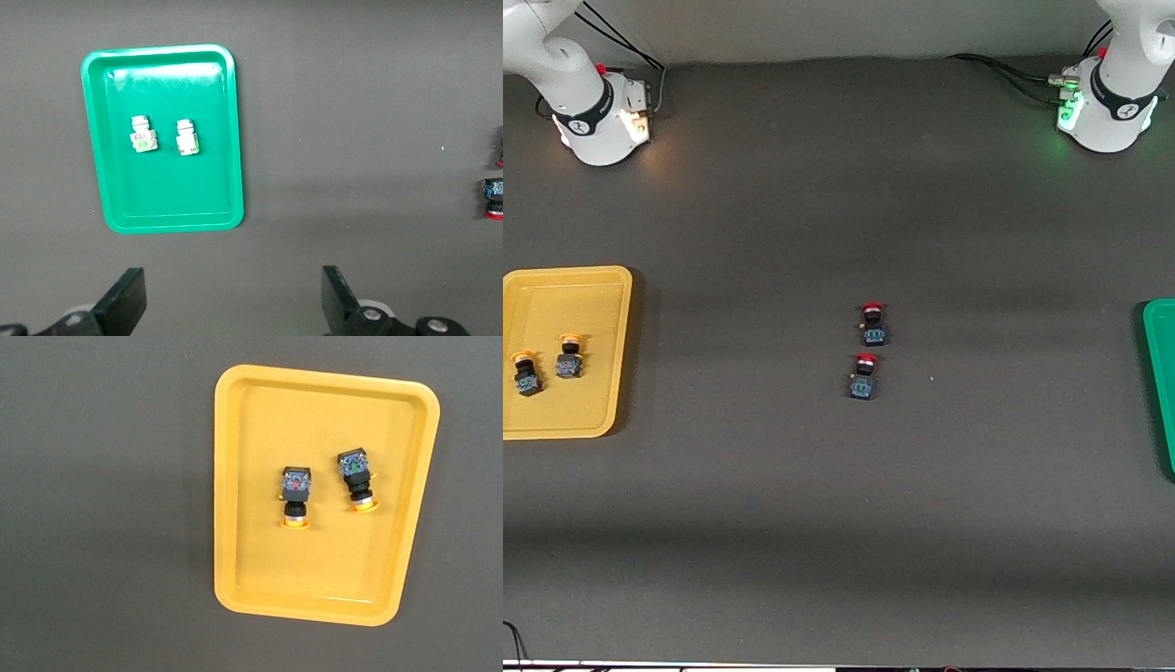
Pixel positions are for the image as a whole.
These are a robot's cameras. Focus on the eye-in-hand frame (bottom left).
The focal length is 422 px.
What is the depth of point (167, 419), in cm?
54.0
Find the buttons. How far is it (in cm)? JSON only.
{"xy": [296, 496], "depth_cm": 53.8}
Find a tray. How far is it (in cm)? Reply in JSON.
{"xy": [315, 581], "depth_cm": 62.3}
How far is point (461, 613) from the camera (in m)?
0.634
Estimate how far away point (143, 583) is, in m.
0.643
